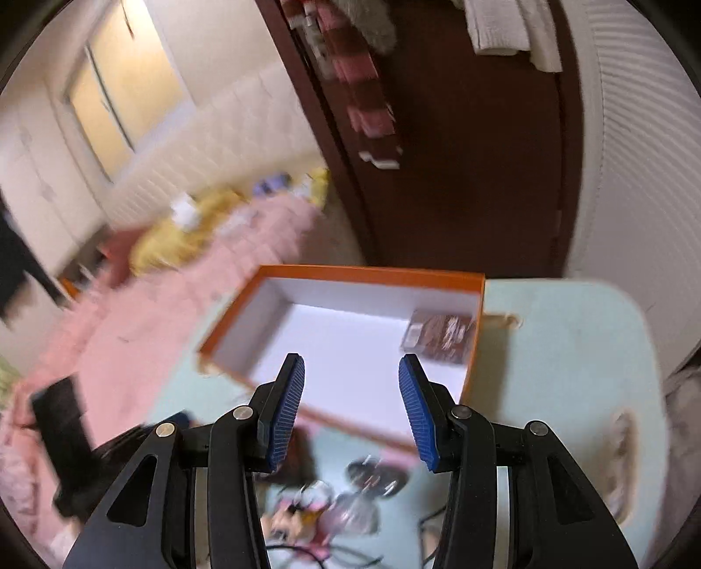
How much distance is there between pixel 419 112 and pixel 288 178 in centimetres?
48.8

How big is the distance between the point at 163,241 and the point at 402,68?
3.207 ft

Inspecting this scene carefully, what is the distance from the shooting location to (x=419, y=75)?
50.7cm

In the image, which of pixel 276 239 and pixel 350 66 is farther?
pixel 276 239

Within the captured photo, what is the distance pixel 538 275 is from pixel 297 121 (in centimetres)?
102.3

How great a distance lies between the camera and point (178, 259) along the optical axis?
0.791m

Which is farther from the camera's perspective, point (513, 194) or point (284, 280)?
point (513, 194)

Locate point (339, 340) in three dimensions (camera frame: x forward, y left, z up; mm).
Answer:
(272, 8, -48)

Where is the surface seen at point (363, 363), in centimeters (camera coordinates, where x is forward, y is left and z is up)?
(24.4, -1.5, -6.5)

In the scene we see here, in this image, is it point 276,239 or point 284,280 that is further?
point 276,239

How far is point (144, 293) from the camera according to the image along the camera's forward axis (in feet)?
2.775

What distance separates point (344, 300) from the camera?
279mm

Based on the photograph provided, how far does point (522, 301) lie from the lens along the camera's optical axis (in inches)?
8.78

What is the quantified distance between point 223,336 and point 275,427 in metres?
0.222

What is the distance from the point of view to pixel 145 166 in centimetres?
94.8

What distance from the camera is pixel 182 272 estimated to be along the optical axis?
0.799 metres

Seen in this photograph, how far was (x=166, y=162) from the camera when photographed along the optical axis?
36.09 inches
